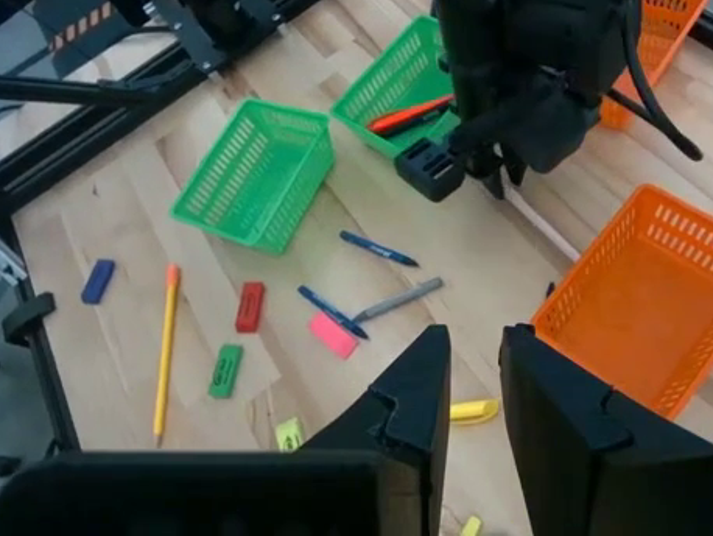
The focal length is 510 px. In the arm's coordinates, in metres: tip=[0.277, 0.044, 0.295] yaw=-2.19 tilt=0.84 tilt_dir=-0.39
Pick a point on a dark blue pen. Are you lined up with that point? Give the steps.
Dark blue pen: pixel (368, 245)
Going straight down, the gripper lands at: (549, 459)
Offset right in the image ≈ -0.152 m
Offset up in the image ≈ 0.196 m
Image right, in the arm's axes = (cos(yaw), sin(yaw)) = (cos(-2.19), sin(-2.19)) = (-0.580, -0.814)
Image up, in the arm's axes = (-sin(yaw), cos(yaw)) = (0.814, -0.580)
Move = offset right · image right + offset up · image up = -0.152 · (-0.580, -0.814) + 0.196 · (0.814, -0.580) = (0.248, 0.010) m
New position = tip + move = (0.277, 0.044) + (0.248, 0.010) = (0.525, 0.054) m
Length of the move = √(0.248² + 0.010²) = 0.248 m
Lined up (within 0.02 m)? 0.248 ≥ 0.02, so no
